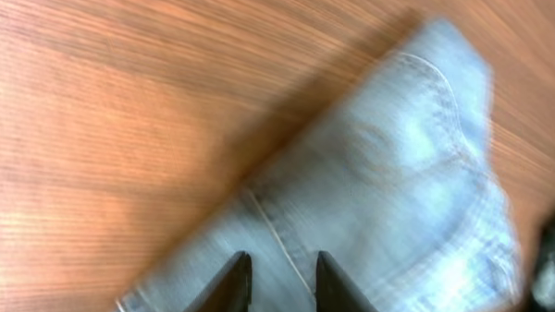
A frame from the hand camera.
What's the distance from my viewpoint to the surface at (230, 163)?
Answer: 15.2 centimetres.
From where the camera stands, is the surface at (302, 38) or the surface at (75, 91) closer?
Answer: It's the surface at (75, 91).
Judge whether the surface at (59, 224) lies more than 30 centimetres away from the camera. (Y/N)
Answer: N.
